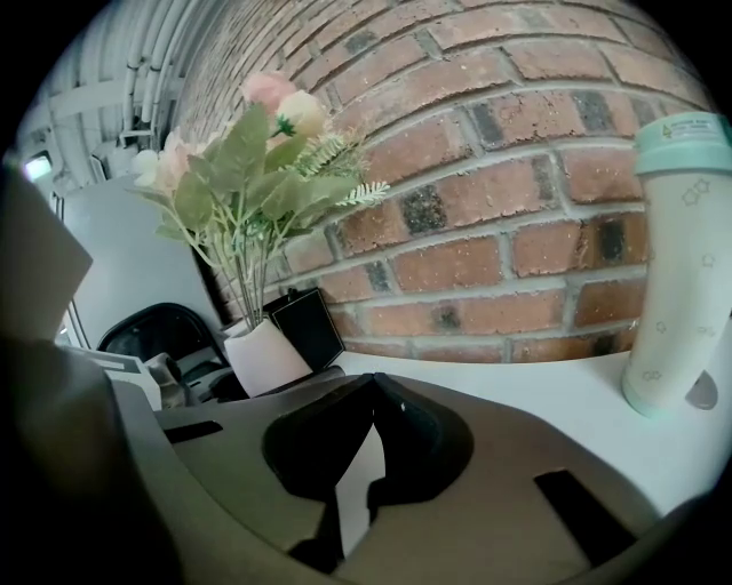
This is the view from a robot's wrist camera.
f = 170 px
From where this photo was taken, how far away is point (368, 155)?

15.2 cm.

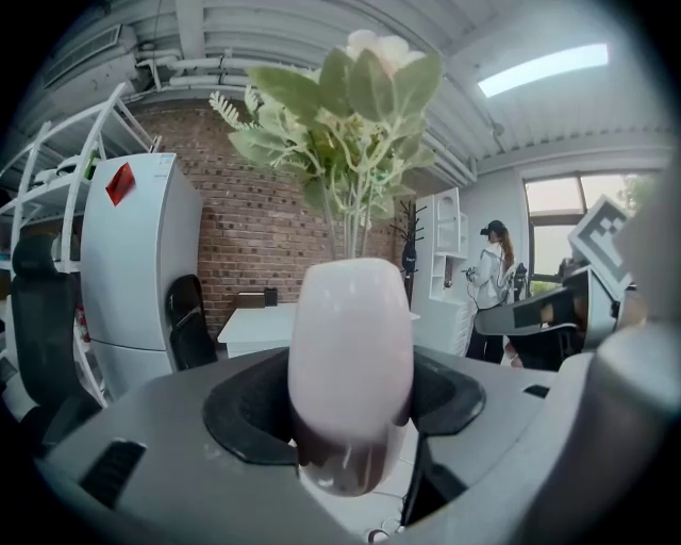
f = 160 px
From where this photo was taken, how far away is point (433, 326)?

151.8 cm.

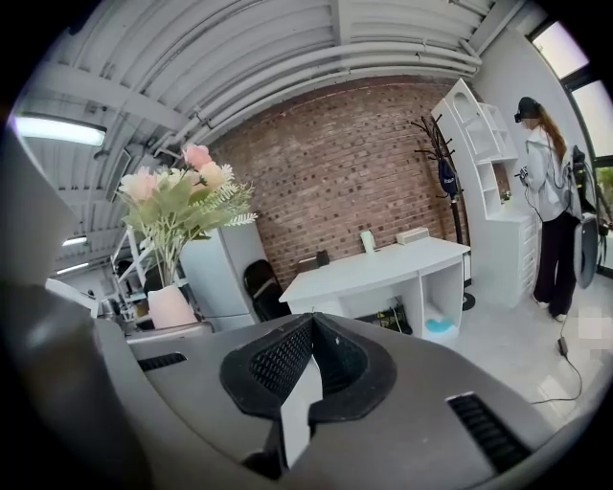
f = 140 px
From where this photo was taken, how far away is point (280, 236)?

141.4 cm.

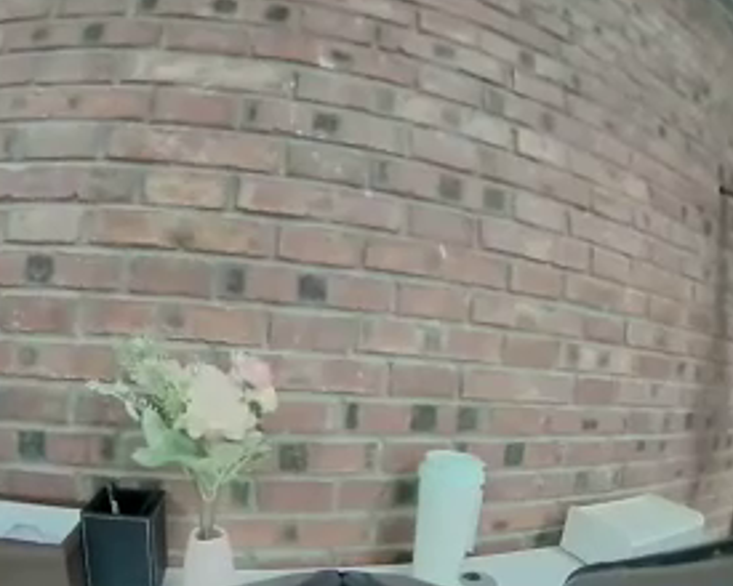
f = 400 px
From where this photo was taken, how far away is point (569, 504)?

65.3 cm.

